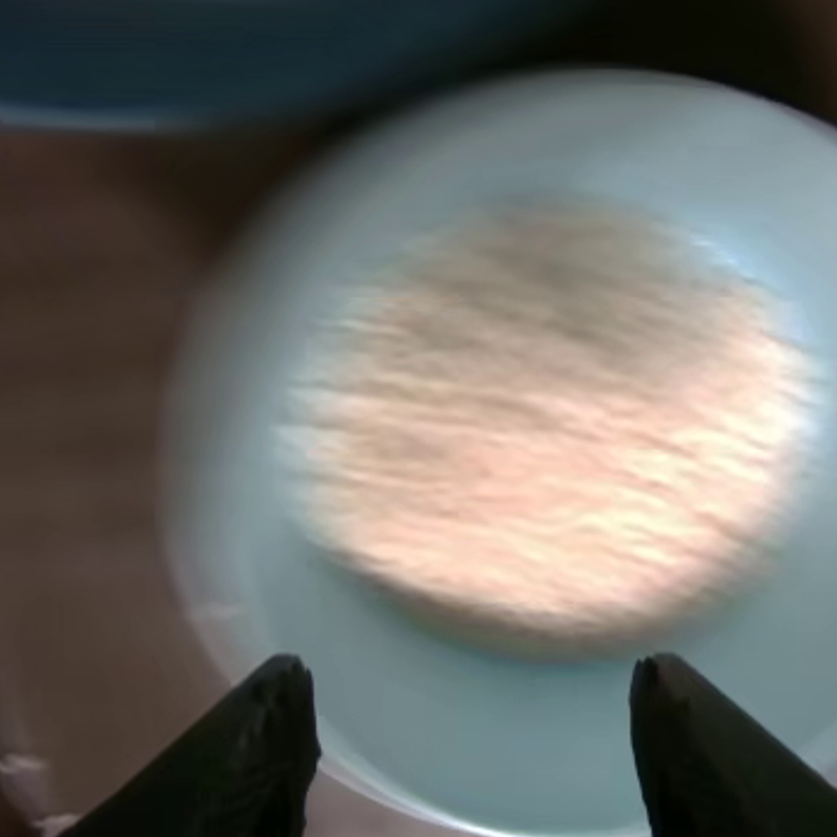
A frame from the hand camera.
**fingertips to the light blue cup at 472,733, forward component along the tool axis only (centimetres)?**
3.3

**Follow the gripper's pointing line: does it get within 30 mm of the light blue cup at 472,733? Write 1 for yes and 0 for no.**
0

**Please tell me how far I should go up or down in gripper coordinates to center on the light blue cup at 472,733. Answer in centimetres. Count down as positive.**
4.3

